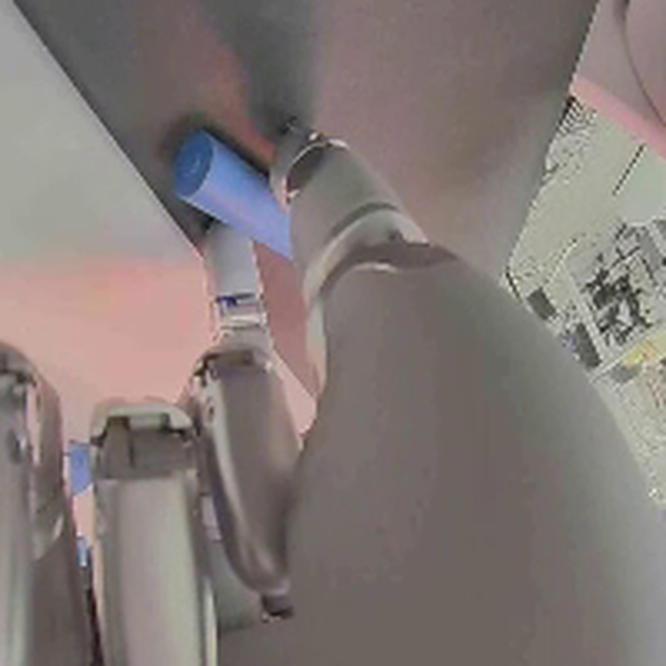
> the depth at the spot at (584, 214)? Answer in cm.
The depth is 231.3 centimetres.
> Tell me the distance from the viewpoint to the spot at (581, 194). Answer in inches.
Maybe 84.7 inches.
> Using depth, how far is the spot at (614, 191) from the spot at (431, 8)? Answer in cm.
About 251.4 centimetres apart.
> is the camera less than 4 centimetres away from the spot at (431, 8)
no
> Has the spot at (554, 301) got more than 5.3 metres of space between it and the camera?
no
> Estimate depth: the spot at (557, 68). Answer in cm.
13.9 centimetres, roughly.
